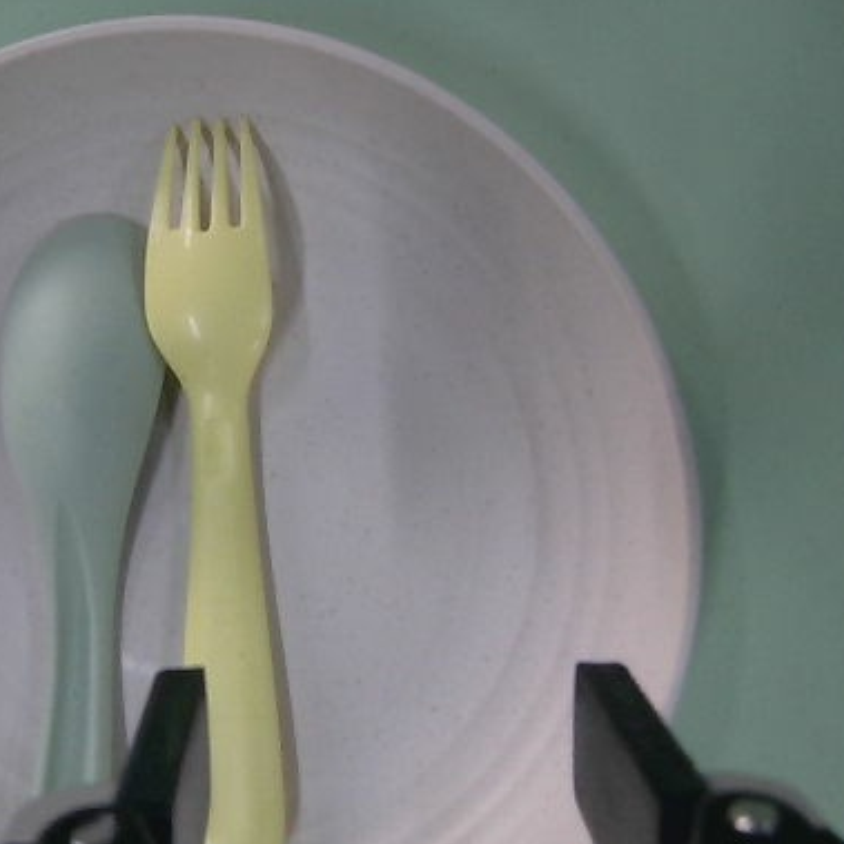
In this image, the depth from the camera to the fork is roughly 21 cm.
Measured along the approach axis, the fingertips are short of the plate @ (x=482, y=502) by 6 cm.
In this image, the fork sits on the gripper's left.
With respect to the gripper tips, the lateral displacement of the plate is 2 cm to the right.
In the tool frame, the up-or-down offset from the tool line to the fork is 7 cm up.
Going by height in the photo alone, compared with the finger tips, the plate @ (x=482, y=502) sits higher.
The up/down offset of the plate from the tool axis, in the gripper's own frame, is 2 cm up.
